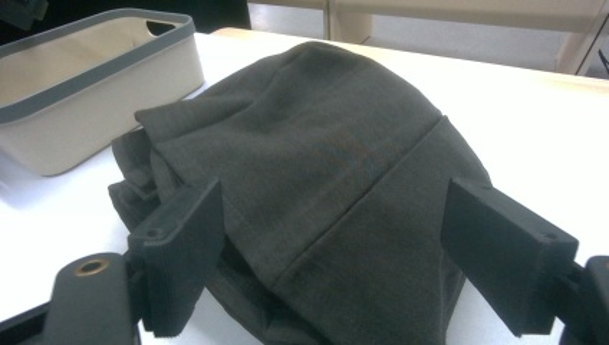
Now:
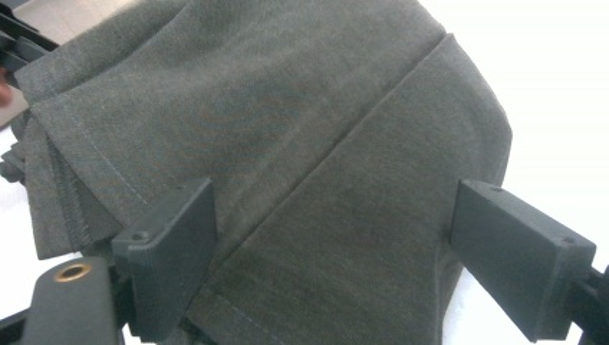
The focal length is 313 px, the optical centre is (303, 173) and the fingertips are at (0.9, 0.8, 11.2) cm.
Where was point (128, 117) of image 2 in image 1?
[228, 159]
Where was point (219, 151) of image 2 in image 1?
[290, 183]
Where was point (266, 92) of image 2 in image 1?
[324, 148]
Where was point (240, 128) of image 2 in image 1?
[307, 167]
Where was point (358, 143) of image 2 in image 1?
[388, 185]
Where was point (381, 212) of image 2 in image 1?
[404, 230]
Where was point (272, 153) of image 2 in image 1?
[329, 185]
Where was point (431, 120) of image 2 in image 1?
[434, 175]
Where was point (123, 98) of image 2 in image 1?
[225, 146]
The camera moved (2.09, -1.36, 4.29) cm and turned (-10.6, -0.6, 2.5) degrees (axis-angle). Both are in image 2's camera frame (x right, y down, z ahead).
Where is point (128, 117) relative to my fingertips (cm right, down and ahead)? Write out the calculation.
In image 1: (228, 159)
Lens distortion: small
With the camera's turn undone = (228, 159) rotated by (10.6, 0.6, -2.5) degrees = (228, 103)
Shift in x = 228 − 128 = 100 px
Pixels from centre = 228 − 303 = -75 px
Depth = (focal length × move right − pixels from centre × move ahead) / shift = (313 × 2.09 − (-75) × 4.29) / 100 = (654.17 − (-321.75)) / 100 = 975.92 / 100 = 9.8 cm
Right of the camera = (x − centre x) × depth / focal length = (128 − 303) × 9.8 / 313 = -5.5 cm
Down from the camera = (y − centre y) × depth / focal length = (117 − 173) × 9.8 / 313 = -1.8 cm
From the fingertips = (right, down, depth) − fingertips = (-5.5, -1.8, 9.8) − (0.9, 0.8, 11.2) = (-6.4, -2.6, -1.4) cm
Would closing now pinch that exact spot? no
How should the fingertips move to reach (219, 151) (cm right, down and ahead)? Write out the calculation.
In image 1: (290, 183)
Lens distortion: small
With the camera's turn undone = (290, 183) rotated by (10.6, 0.6, -2.5) degrees = (292, 125)
Shift in x = 292 − 219 = 73 px
Pixels from centre = 292 − 303 = -11 px
Depth = (focal length × move right − pixels from centre × move ahead) / shift = (313 × 2.09 − (-11) × 4.29) / 73 = (654.17 − (-47.19)) / 73 = 701.36 / 73 = 9.6 cm
Right of the camera = (x − centre x) × depth / focal length = (219 − 303) × 9.6 / 313 = -2.6 cm
Down from the camera = (y − centre y) × depth / focal length = (151 − 173) × 9.6 / 313 = -0.7 cm
From the fingertips = (right, down, depth) − fingertips = (-2.6, -0.7, 9.6) − (0.9, 0.8, 11.2) = (-3.5, -1.5, -1.6) cm
Would closing now pinch that exact spot? no
